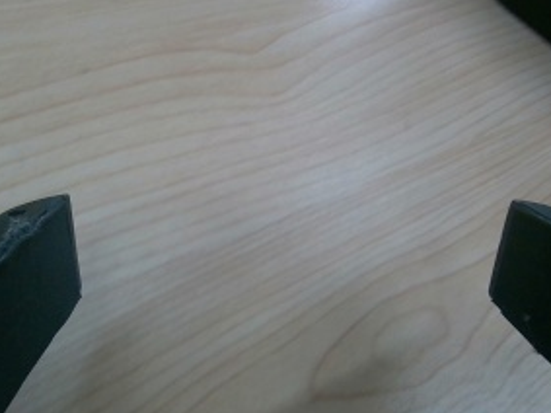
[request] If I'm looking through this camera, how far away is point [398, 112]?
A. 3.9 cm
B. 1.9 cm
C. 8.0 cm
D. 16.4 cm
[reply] D
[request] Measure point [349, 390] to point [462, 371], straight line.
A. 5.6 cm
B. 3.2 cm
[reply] B
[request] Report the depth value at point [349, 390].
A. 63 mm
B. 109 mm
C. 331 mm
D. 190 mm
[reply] B
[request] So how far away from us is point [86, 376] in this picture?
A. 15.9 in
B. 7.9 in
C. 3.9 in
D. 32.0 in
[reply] C
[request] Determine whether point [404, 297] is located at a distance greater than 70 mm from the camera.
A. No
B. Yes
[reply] B
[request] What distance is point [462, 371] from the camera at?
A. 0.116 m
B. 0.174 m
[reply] A
